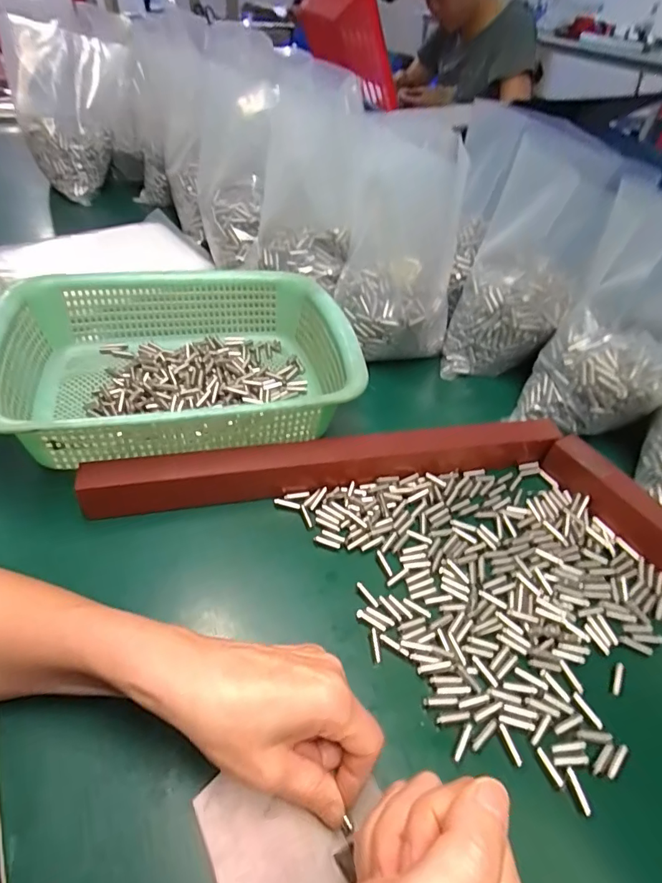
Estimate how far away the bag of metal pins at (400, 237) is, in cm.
48.7
